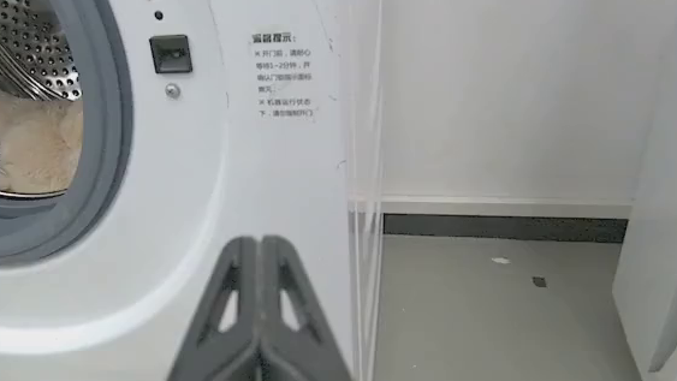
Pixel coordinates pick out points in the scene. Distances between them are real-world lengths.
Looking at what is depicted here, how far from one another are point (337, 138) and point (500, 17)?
1.747 feet

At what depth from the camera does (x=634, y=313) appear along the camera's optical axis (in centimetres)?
72.3

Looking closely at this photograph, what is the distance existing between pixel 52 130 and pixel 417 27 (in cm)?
48.4

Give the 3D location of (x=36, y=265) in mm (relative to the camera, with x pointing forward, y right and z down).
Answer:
(438, -240, 59)

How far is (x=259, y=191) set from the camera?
0.351 meters

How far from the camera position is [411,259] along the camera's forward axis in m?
0.939

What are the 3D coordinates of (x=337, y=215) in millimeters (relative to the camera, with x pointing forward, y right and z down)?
(354, -2, 15)

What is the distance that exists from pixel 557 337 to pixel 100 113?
0.649 metres

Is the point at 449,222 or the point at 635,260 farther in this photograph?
the point at 449,222

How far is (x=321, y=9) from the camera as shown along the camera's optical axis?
29.3cm

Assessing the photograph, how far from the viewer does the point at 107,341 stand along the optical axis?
437mm

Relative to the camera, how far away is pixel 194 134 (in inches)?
14.08

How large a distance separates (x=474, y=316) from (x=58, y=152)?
572 mm

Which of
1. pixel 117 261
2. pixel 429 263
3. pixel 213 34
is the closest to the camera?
pixel 213 34

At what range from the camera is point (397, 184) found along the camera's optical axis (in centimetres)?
93.2

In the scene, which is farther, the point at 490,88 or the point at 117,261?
the point at 490,88

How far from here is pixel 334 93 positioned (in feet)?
1.031
